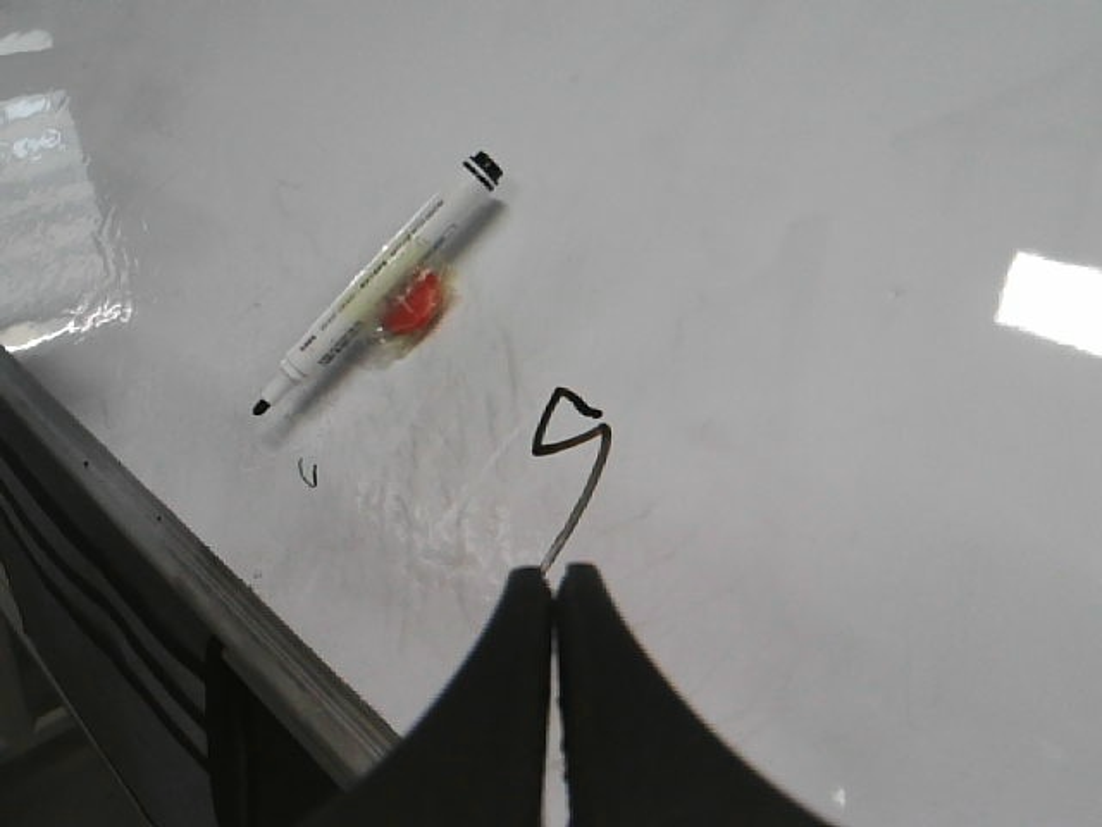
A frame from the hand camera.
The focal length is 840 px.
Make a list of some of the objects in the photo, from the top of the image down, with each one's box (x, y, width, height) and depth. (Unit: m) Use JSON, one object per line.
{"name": "white marker pen", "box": [253, 152, 248, 263], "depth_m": 0.339}
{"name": "black string", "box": [532, 388, 79, 186], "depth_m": 0.294}

